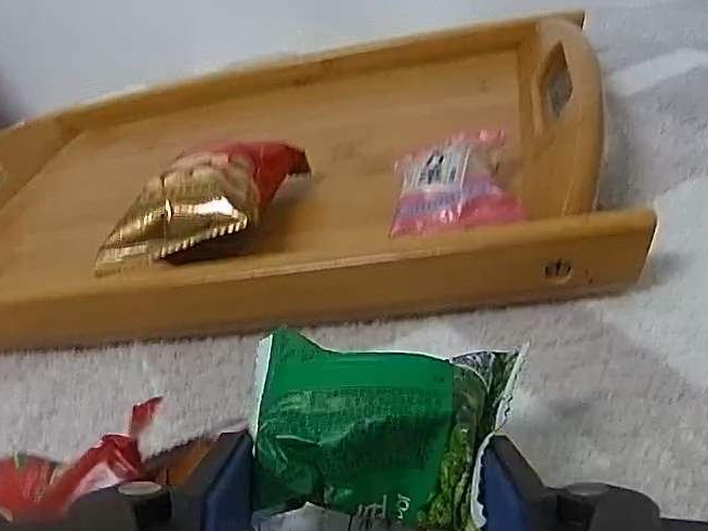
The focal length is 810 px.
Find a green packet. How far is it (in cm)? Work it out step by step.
Pixel: (353, 434)
Opposite edges: (374, 518), (389, 353)
Size in pixels = sqrt((389 - 374)^2 + (518 - 353)^2) = 166 px
Real size: about 3.1 cm
Depth = focal length * real size / size in pixels = 810 * 3.1 / 166 = 15.1 cm
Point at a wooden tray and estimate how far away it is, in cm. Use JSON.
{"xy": [431, 92], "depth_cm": 42.0}
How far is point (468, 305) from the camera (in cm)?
25.6
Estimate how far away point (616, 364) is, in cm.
22.3
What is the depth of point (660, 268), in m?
0.254
